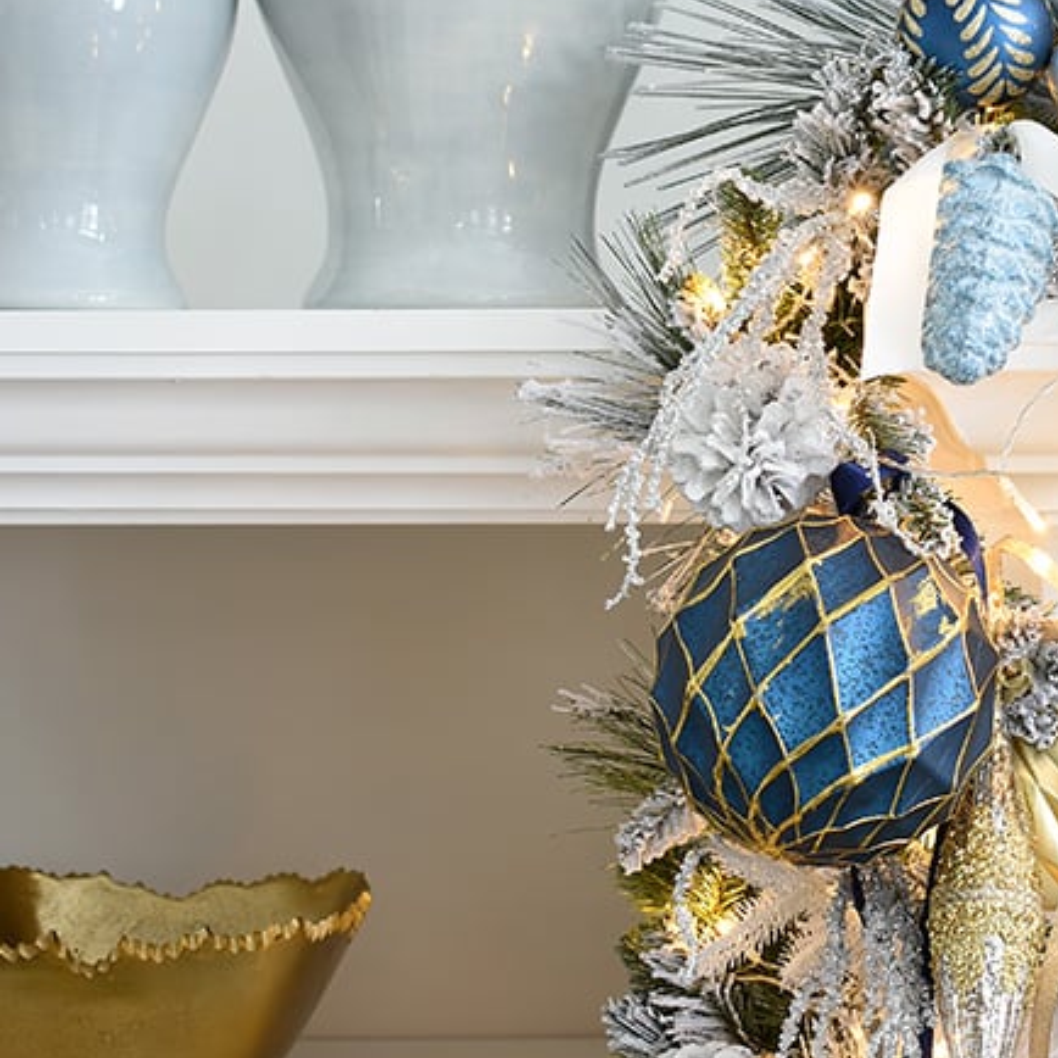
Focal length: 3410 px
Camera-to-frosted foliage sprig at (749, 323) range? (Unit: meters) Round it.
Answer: 1.5 metres
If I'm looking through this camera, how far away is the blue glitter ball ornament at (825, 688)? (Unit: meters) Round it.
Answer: 1.4 metres
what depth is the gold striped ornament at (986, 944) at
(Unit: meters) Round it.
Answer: 1.4 metres
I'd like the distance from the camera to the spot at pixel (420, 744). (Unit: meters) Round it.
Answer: 2.1 metres
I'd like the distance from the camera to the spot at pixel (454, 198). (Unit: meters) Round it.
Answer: 1.7 metres
